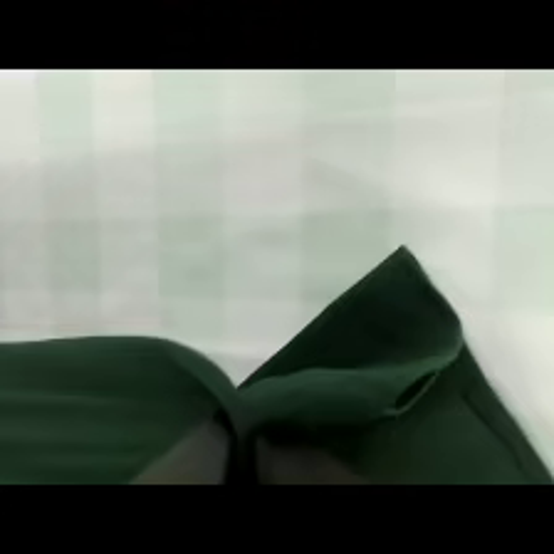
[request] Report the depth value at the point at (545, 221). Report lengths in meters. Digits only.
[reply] 0.215
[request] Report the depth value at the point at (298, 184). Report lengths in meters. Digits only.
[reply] 0.259
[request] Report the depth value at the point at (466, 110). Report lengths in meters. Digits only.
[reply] 0.222
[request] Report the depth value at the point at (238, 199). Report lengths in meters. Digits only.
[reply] 0.273
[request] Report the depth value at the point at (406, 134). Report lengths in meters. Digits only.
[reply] 0.234
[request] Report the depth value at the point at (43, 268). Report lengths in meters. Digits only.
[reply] 0.345
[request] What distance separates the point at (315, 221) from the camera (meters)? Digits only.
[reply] 0.258
